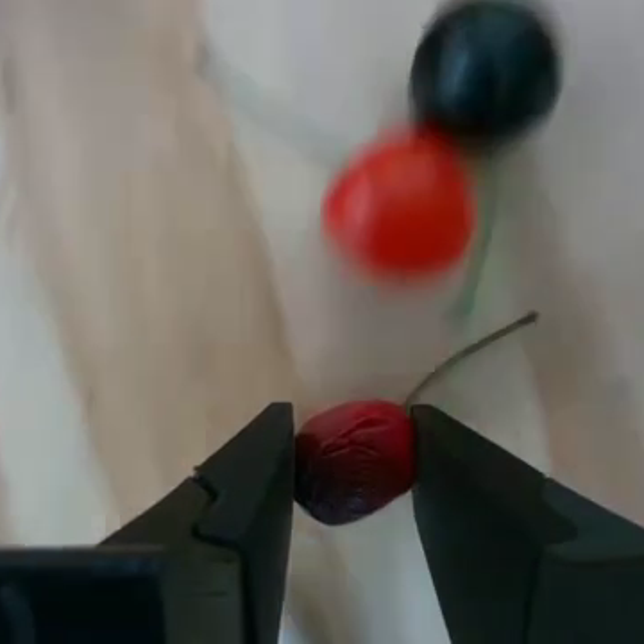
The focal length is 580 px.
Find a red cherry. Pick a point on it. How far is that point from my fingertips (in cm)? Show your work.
Where the fingertips would meet: at (350, 428), depth ≈ 11.0 cm
Red cherry: at (396, 204), depth ≈ 9.4 cm
Forward = object depth − fingertip depth = 9.4 − 11.0 = -1.6 cm
Right of the fingertips ≈ 0.6 cm
Down from the fingertips ≈ -3.9 cm
Straight-line distance = √(forward² + right² + down²) = √((-1.6)² + 0.6² + (-3.9)²) = 4.3 cm
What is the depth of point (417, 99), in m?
0.100
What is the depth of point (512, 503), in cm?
6.7
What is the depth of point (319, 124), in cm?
11.0
